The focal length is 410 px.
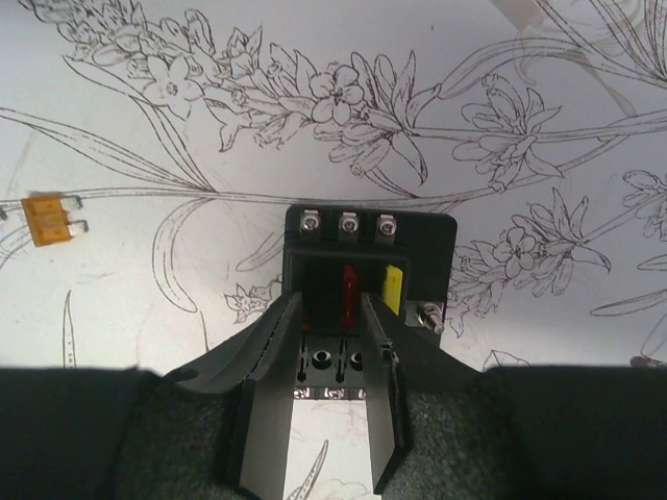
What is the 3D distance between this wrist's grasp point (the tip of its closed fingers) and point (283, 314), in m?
0.035

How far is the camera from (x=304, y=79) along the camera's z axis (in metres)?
0.155

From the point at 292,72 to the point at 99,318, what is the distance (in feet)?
0.416

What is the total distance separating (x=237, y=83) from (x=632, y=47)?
0.518ft

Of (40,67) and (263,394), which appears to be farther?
(40,67)

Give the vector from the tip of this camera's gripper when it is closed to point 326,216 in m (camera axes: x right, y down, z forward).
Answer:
(0.002, -0.032, 0.010)

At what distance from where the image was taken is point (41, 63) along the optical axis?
14.6cm

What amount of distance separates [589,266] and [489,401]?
18.0cm

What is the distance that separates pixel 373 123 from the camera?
0.529 feet

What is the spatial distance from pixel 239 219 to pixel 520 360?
0.144 m

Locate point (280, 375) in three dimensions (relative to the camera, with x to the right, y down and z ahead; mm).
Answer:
(-12, 25, 85)

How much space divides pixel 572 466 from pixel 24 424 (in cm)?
4.2

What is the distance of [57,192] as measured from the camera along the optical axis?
0.157 metres

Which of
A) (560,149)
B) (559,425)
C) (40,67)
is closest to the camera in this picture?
(559,425)

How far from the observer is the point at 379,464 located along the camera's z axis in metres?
0.084

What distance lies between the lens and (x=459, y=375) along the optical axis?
0.251 ft

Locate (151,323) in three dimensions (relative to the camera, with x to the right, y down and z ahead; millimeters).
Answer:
(-78, 30, 172)

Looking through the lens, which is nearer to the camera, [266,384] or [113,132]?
[266,384]

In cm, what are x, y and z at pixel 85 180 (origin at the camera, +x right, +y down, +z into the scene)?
(-9.7, -2.8, 15.7)

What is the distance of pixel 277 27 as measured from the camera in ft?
0.494

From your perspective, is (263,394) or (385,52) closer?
(263,394)

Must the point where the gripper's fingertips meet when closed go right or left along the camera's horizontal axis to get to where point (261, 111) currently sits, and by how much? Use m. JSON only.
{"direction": "left", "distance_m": 0.023}

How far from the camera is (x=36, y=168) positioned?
154mm

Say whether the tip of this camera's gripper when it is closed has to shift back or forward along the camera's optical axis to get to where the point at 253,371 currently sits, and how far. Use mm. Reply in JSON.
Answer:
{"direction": "back", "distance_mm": 72}

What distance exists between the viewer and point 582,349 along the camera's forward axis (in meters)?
0.193

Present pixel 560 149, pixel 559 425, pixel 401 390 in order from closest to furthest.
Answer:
pixel 559 425 → pixel 401 390 → pixel 560 149

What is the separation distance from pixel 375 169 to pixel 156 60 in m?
0.091
